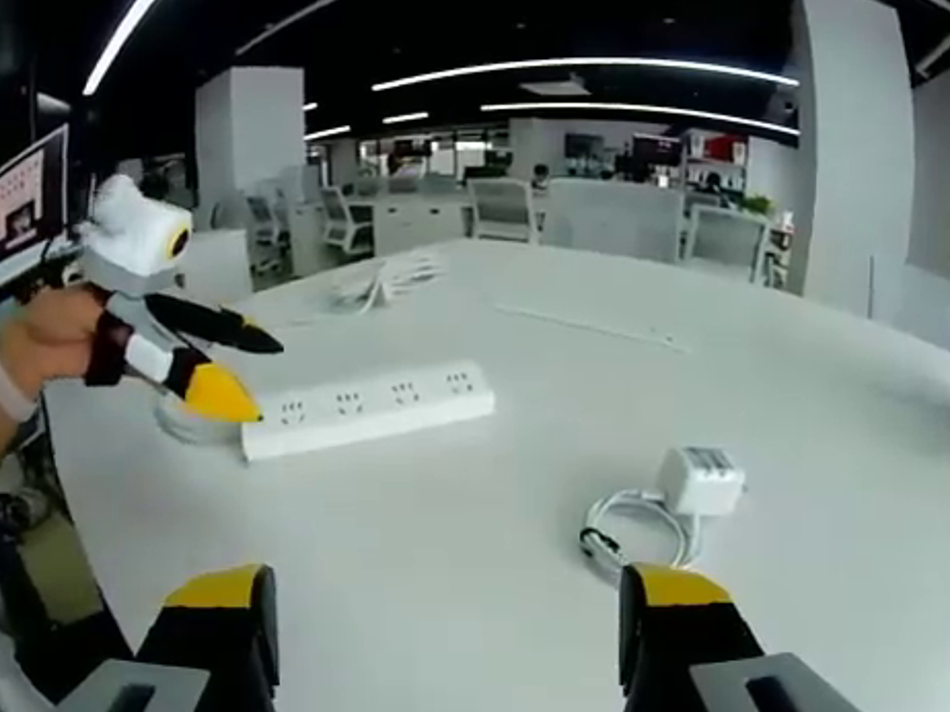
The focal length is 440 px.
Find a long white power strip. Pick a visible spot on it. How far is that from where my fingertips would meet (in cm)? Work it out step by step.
Where the fingertips would meet: pixel (484, 565), depth ≈ 12.8 cm
Long white power strip: pixel (336, 414), depth ≈ 32.2 cm
Forward = object depth − fingertip depth = 32.2 − 12.8 = 19.4 cm
Right of the fingertips ≈ -9.6 cm
Down from the fingertips ≈ -3.5 cm
Straight-line distance = √(forward² + right² + down²) = √(19.4² + (-9.6)² + (-3.5)²) = 21.9 cm
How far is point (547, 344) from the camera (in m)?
0.495
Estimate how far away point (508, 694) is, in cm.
15.3
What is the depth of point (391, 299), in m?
0.668
